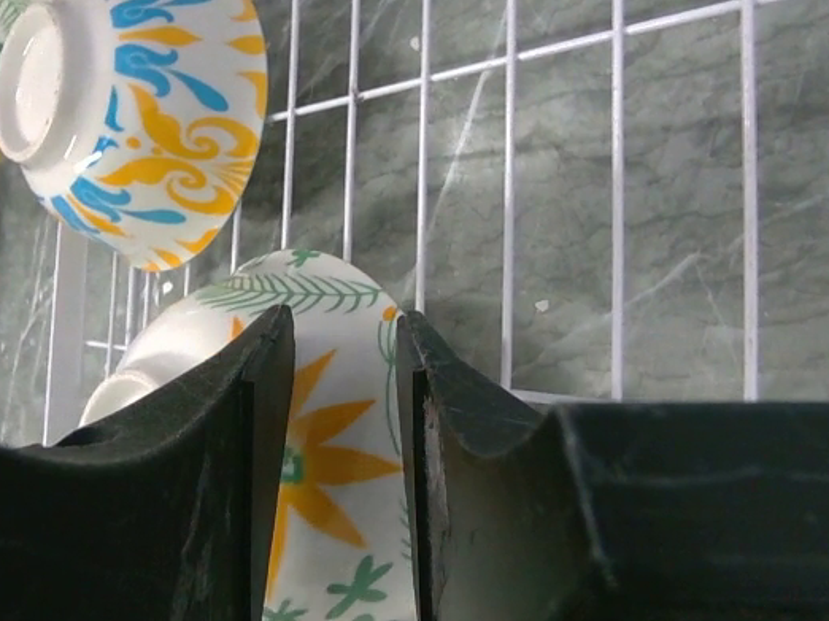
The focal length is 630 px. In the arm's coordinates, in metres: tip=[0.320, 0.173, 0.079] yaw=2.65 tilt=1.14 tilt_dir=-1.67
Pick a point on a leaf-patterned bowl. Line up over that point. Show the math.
Leaf-patterned bowl: at (342, 575)
Spot straight below the gripper: (499, 316)
Gap right in the image: about 0.001 m
Gap up in the image: about -0.057 m
Image right, in the arm's axes = (cos(yaw), sin(yaw)) = (cos(2.65), sin(2.65)) = (-0.882, 0.472)
Image up, in the arm's axes = (-sin(yaw), cos(yaw)) = (-0.472, -0.882)
Move = gap right * image right + gap up * image up = 0.001 * (-0.882, 0.472) + (-0.057) * (-0.472, -0.882) = (0.026, 0.051) m
New position = tip + move = (0.320, 0.173) + (0.026, 0.051) = (0.346, 0.224) m
Length of the move = sqrt(0.026^2 + 0.051^2) = 0.057 m
Lined up already (within 0.02 m)? 0.057 >= 0.02, so no
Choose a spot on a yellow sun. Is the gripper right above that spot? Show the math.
Yellow sun: at (313, 464)
Spot straight below the gripper: (499, 316)
Gap right in the image: about -0.005 m
Gap up in the image: about -0.033 m
Image right, in the arm's axes = (cos(yaw), sin(yaw)) = (cos(2.65), sin(2.65)) = (-0.882, 0.472)
Image up, in the arm's axes = (-sin(yaw), cos(yaw)) = (-0.472, -0.882)
Move = gap right * image right + gap up * image up = -0.005 * (-0.882, 0.472) + (-0.033) * (-0.472, -0.882) = (0.020, 0.027) m
New position = tip + move = (0.320, 0.173) + (0.020, 0.027) = (0.340, 0.200) m
Length of the move = sqrt(0.020^2 + 0.027^2) = 0.034 m
Lined up (within 0.02 m)? 0.034 >= 0.02, so no
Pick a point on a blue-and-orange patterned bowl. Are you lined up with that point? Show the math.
Blue-and-orange patterned bowl: at (129, 91)
Spot straight below the gripper: (499, 316)
Gap right in the image: about -0.079 m
Gap up in the image: about 0.070 m
Image right, in the arm's axes = (cos(yaw), sin(yaw)) = (cos(2.65), sin(2.65)) = (-0.882, 0.472)
Image up, in the arm's axes = (-sin(yaw), cos(yaw)) = (-0.472, -0.882)
Move = gap right * image right + gap up * image up = -0.079 * (-0.882, 0.472) + 0.070 * (-0.472, -0.882) = (0.037, -0.099) m
New position = tip + move = (0.320, 0.173) + (0.037, -0.099) = (0.357, 0.074) m
Length of the move = sqrt(0.037^2 + (-0.099)^2) = 0.106 m
Lined up (within 0.02 m)? 0.106 >= 0.02, so no
